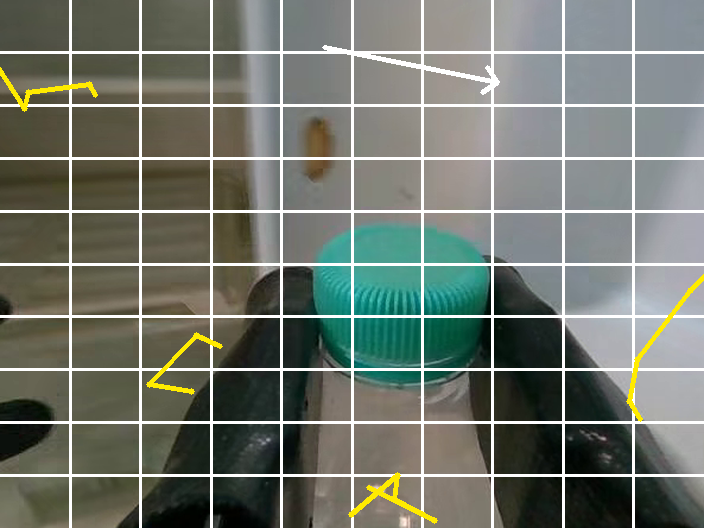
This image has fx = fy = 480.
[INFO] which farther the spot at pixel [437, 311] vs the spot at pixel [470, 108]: spot at pixel [470, 108]
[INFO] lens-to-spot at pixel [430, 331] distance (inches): 2.8
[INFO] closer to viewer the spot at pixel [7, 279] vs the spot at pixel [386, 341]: spot at pixel [386, 341]
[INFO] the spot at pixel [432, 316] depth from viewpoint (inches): 2.7
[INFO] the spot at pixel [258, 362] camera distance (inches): 2.5
